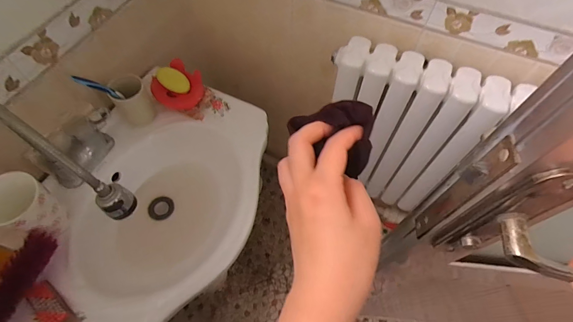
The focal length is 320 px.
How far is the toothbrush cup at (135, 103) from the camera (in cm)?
67.7
